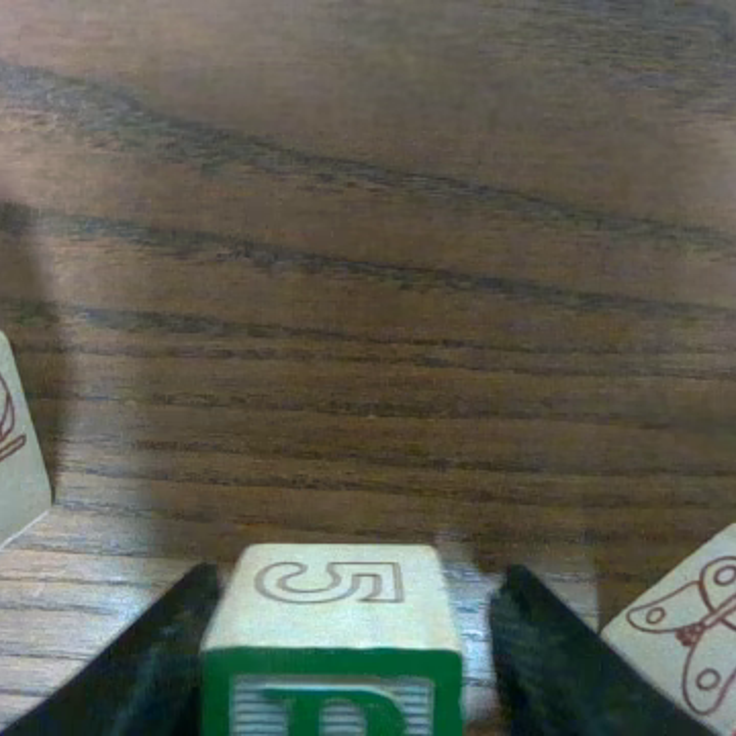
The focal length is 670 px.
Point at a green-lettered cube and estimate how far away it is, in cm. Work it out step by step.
Location: (332, 645)
Opposite edges: (205, 639), (456, 639)
Apparent size = 456 - 205 = 251 px
Physical size ≈ 2.9 cm
Depth = focal length · physical size / apparent size = 670 · 2.9 / 251 = 7.7 cm
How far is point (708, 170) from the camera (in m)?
0.096
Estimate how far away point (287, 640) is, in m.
0.075
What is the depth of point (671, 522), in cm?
10.2
